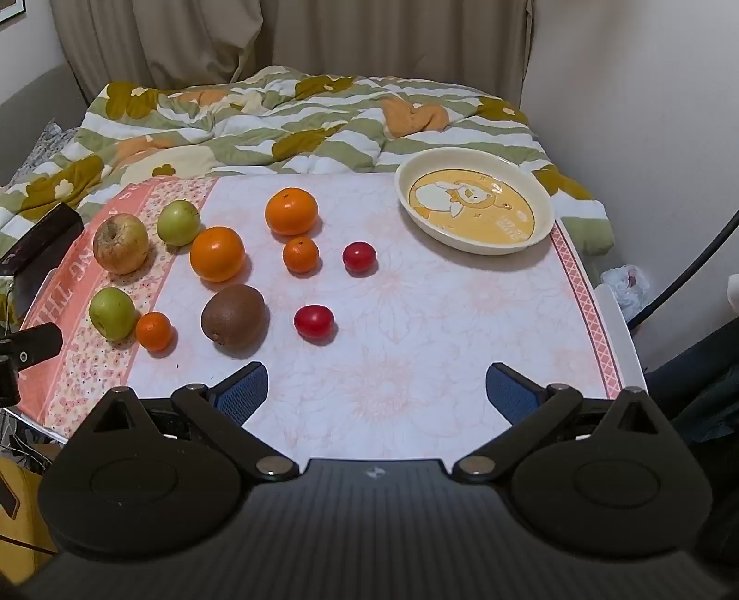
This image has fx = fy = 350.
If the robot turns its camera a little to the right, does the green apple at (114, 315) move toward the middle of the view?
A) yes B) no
B
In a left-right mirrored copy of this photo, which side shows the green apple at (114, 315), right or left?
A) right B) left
A
